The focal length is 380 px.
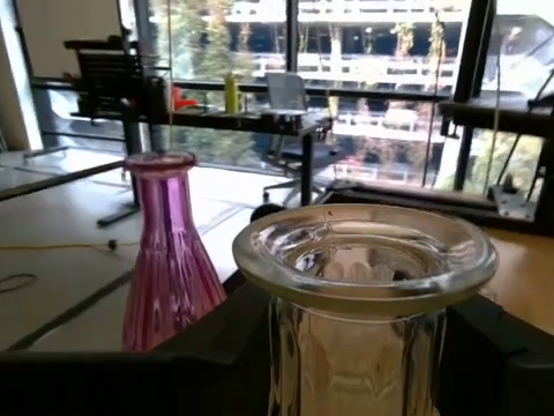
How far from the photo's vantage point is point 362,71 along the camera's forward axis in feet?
9.88

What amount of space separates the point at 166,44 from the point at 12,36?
148.0cm

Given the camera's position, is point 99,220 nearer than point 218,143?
Yes

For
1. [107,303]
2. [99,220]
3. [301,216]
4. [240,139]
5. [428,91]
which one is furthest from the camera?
[240,139]

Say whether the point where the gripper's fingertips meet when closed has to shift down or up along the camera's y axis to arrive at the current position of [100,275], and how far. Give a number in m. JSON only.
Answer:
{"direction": "down", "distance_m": 0.328}

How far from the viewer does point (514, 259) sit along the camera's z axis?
0.47m

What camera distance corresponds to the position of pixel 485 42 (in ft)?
3.37

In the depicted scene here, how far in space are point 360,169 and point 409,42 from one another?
1078mm

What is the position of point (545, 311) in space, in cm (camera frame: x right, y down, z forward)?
(28.5, 11.0, 36.9)

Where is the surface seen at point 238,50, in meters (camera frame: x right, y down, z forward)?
(-0.325, -1.352, 3.250)

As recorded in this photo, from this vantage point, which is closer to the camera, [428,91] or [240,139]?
[428,91]

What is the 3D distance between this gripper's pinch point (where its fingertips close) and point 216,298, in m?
0.12

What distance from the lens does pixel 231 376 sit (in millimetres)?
52

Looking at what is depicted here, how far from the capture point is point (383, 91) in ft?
9.87

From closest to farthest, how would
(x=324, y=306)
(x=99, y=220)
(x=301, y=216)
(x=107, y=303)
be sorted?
(x=324, y=306) < (x=301, y=216) < (x=107, y=303) < (x=99, y=220)

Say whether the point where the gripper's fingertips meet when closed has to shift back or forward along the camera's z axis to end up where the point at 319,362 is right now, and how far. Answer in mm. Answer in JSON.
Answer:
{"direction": "back", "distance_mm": 34}

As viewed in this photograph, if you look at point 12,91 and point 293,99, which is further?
point 12,91

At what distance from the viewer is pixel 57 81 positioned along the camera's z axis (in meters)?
3.71

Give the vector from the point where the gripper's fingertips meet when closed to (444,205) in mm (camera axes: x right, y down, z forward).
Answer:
(271, -25, 514)

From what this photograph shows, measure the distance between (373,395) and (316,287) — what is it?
0.091 ft

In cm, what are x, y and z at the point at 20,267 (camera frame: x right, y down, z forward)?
(-134.2, 31.3, 206.3)

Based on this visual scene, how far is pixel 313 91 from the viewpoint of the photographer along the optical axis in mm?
3207

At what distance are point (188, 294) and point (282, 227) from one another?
12.3cm

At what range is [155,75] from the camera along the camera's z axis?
2076mm

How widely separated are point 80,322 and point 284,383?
6.013 ft

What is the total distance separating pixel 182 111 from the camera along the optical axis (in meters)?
2.11

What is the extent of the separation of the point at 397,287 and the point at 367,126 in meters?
3.25
